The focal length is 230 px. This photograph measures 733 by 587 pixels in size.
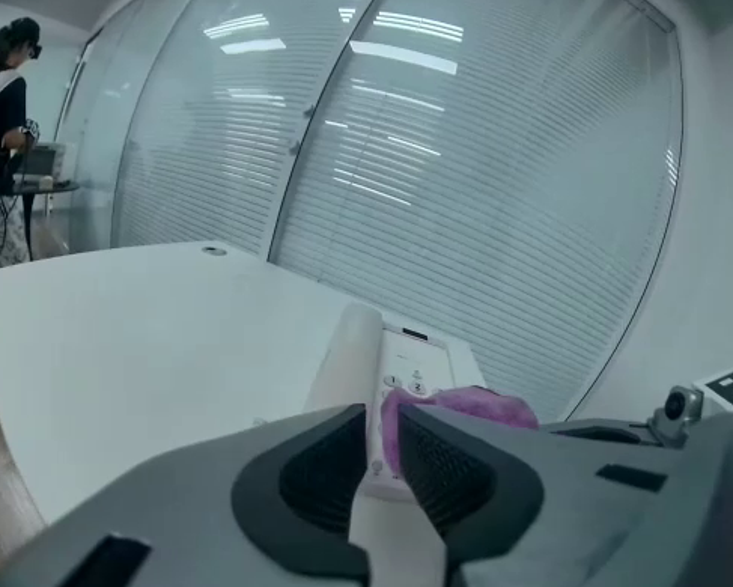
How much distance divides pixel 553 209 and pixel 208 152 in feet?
3.468

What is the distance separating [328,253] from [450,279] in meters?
0.332

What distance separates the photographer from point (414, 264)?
0.566 m

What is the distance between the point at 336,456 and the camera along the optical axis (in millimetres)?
81

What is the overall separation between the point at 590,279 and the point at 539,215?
0.779 feet

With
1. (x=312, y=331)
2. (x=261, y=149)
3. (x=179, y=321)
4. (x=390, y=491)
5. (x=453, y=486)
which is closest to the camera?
(x=453, y=486)

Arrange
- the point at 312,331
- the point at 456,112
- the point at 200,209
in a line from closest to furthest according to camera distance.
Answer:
the point at 312,331 < the point at 456,112 < the point at 200,209

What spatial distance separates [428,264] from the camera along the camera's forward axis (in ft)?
1.829

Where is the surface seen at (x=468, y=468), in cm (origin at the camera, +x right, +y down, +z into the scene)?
(3.2, 5.7, 5.8)

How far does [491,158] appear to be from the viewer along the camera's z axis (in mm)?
460

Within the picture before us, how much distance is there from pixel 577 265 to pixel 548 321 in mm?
171

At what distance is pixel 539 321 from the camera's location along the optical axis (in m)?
0.511

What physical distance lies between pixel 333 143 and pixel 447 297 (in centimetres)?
51.0

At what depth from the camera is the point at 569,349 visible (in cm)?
50.2

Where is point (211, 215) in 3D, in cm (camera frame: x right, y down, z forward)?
(-51.9, -25.6, 66.8)

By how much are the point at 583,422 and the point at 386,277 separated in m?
0.511

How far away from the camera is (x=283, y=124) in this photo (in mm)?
546

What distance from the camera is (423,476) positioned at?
8.0 cm

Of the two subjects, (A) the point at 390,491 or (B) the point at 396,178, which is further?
(B) the point at 396,178

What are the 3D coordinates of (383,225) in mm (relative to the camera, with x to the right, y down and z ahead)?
(41, -175, 564)

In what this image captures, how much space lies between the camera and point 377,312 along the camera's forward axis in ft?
0.989

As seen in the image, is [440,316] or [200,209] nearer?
[440,316]
